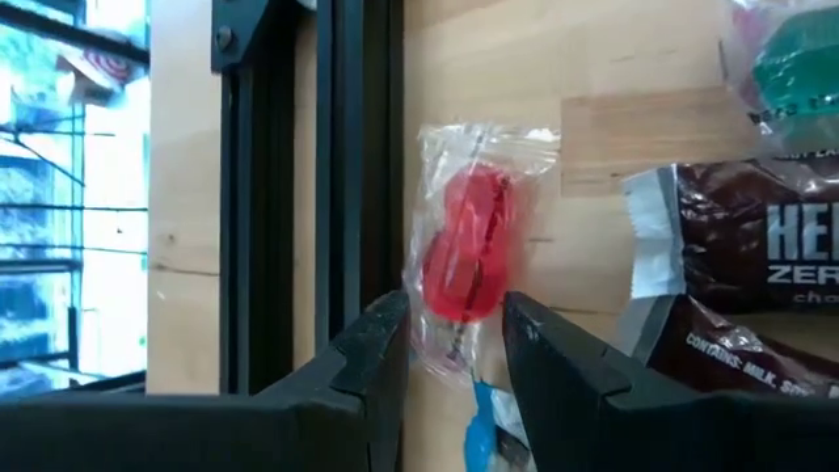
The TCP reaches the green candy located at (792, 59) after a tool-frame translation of 55 millimeters to the right, 60 millimeters up and 16 millimeters back.
